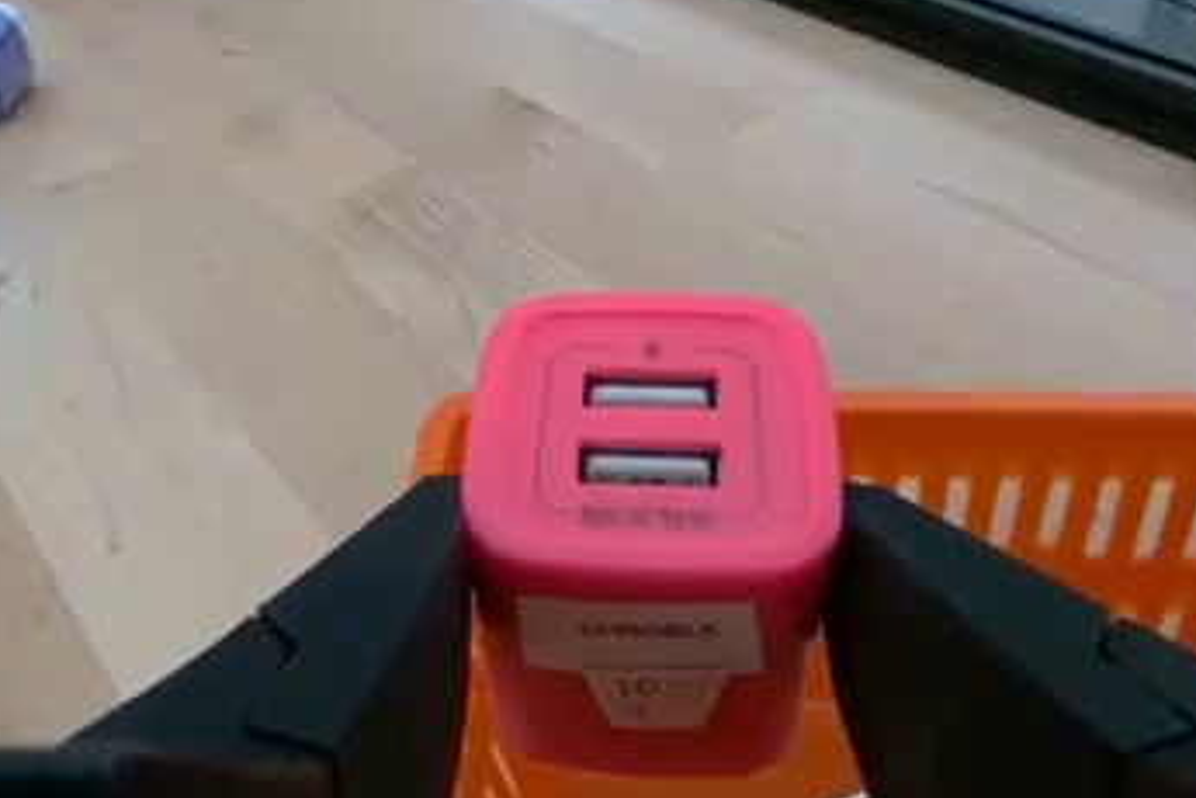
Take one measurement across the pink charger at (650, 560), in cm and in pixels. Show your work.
Real size ≈ 4.8 cm
Endpoints: (644, 773), (659, 294)
Size in pixels = sqrt((659 - 644)^2 + (773 - 294)^2) = 479 px
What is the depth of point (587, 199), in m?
0.31
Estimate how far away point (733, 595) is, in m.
0.09
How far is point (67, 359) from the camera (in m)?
0.27
